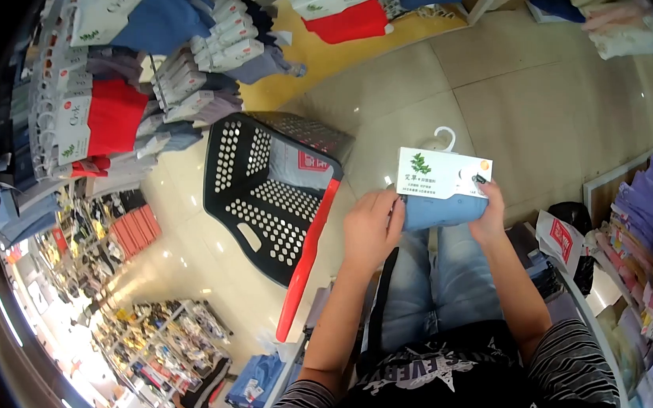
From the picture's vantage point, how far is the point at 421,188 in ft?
0.926

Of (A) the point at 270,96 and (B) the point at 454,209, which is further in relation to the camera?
(A) the point at 270,96

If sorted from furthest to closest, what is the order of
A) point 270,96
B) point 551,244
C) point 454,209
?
1. point 270,96
2. point 551,244
3. point 454,209

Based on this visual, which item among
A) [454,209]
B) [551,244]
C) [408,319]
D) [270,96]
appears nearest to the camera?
[454,209]

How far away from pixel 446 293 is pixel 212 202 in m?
0.779

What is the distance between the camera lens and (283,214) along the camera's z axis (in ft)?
2.996

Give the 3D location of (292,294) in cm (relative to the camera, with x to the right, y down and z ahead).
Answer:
(-4.9, 12.9, 32.8)

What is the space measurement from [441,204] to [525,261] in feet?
2.145

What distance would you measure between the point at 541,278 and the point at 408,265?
0.513 metres

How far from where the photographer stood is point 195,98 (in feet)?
1.321

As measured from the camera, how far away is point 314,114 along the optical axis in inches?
42.50

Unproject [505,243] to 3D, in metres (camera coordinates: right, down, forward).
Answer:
(0.245, 0.052, 0.266)

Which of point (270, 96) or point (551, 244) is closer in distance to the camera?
point (551, 244)

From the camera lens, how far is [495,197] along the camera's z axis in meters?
0.250

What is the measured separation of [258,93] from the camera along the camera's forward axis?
1.027 metres

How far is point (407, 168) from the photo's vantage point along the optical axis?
0.290 meters

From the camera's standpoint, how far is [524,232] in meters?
0.781

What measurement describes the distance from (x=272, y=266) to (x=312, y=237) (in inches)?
14.66

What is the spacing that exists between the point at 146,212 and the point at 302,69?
70.05 inches

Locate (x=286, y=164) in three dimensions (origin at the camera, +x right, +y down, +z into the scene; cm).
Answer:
(-19.0, -18.6, 112.1)

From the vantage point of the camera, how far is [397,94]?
0.897 metres

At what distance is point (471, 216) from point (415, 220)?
0.079 m
